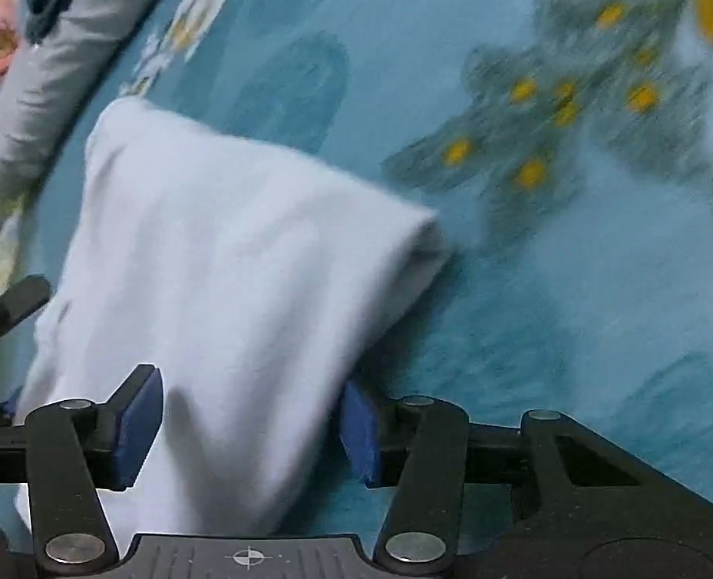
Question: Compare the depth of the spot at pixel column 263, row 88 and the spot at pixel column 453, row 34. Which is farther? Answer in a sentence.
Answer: The more distant is the spot at pixel column 263, row 88.

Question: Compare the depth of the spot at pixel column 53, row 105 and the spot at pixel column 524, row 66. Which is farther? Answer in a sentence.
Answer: The more distant is the spot at pixel column 53, row 105.

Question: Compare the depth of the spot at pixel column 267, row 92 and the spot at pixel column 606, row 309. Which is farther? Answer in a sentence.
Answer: The more distant is the spot at pixel column 267, row 92.

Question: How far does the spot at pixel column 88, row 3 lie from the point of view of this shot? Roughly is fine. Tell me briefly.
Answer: Approximately 46 centimeters.

